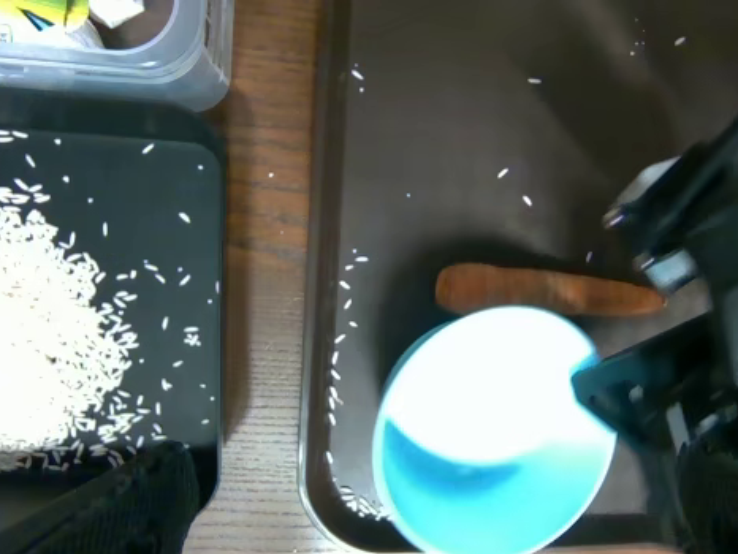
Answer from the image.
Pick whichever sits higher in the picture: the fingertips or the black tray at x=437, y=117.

In the picture, the black tray at x=437, y=117 appears higher than the fingertips.

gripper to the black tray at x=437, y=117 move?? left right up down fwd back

0 cm to the right, 3 cm up and 21 cm forward, relative to the hand.

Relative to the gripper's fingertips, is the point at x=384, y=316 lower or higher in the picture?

The point at x=384, y=316 is higher in the picture.

